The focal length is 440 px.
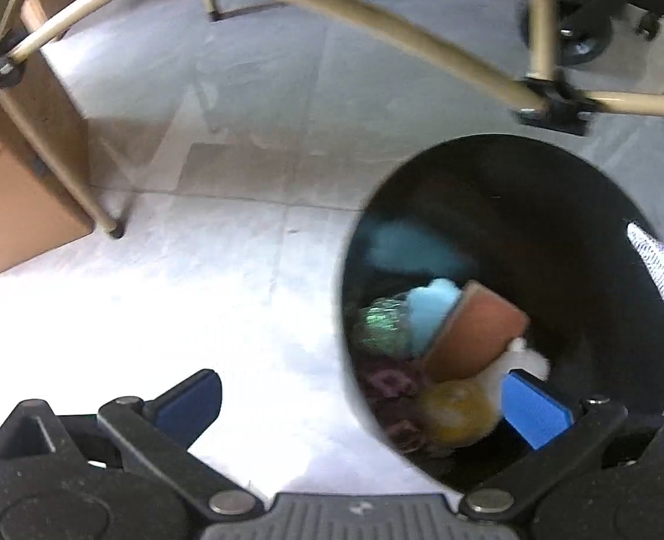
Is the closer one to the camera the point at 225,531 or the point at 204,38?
the point at 225,531

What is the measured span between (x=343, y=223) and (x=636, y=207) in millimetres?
354

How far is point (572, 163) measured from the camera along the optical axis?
253 mm

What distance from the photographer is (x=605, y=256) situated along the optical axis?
0.281 meters

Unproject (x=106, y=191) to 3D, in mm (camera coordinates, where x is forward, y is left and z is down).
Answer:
(552, 317, -108)

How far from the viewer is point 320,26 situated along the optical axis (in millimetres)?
659

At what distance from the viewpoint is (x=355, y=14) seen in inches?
7.18

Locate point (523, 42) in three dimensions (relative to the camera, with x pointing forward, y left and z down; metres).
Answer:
(0.661, -0.338, -0.410)

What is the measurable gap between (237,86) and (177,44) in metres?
0.168

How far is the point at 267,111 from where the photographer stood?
1.953 ft

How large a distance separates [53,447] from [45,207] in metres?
0.481

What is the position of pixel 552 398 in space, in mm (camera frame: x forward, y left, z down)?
(102, -57, 34)

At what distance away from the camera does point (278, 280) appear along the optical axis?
0.511m

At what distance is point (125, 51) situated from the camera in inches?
25.51

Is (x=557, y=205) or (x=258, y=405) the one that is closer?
(x=557, y=205)

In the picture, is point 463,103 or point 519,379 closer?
point 519,379

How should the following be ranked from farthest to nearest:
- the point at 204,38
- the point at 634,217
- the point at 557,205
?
the point at 204,38 → the point at 557,205 → the point at 634,217

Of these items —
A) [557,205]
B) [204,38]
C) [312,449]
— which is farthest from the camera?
[204,38]

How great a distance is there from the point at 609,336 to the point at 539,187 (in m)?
0.128

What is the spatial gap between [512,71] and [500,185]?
1.515ft

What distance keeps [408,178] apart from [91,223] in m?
0.451

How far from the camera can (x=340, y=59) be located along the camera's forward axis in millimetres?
631

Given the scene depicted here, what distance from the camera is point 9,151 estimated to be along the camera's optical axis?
0.340 meters
